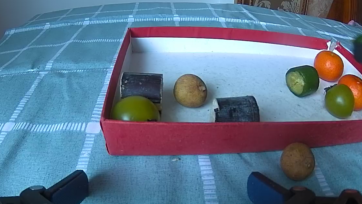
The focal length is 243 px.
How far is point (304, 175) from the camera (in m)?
0.14
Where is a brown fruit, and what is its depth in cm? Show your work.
Pixel: (190, 90)
Edges: (173, 90), (207, 90)
Apparent span = 207 - 173 = 34 px
Actual span ≈ 2.9 cm
Distance = focal length × actual span / apparent span = 243 × 2.9 / 34 = 20.7 cm
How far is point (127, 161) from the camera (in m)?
0.17
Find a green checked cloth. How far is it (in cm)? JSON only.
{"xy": [12, 91], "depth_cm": 24.5}
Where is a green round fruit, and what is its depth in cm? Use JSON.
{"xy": [339, 101], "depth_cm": 19.7}
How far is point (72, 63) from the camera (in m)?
0.29
